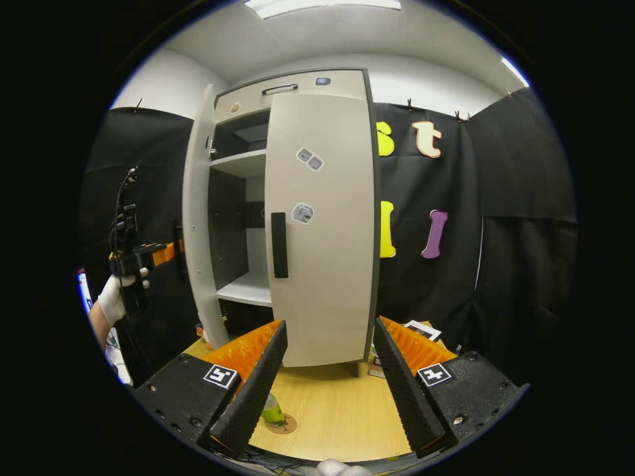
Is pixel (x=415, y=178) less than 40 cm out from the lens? Nope.
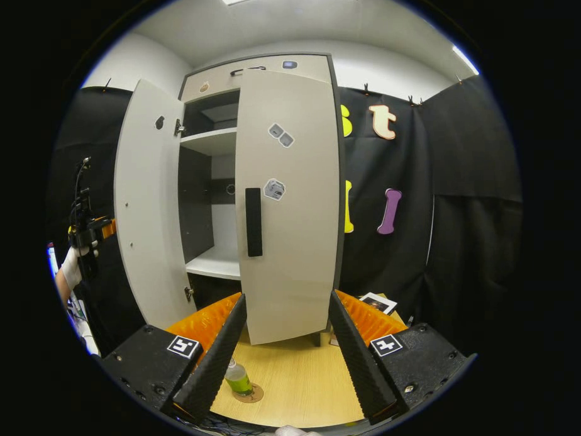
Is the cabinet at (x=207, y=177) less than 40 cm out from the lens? Nope.
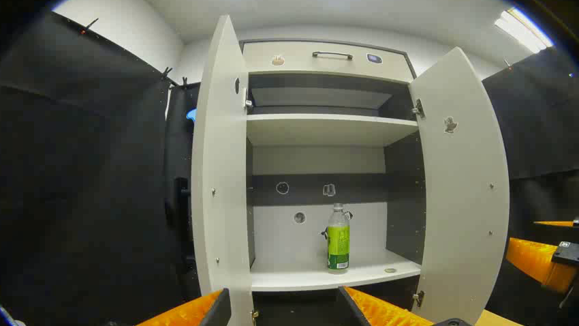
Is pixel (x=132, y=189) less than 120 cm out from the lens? Yep.
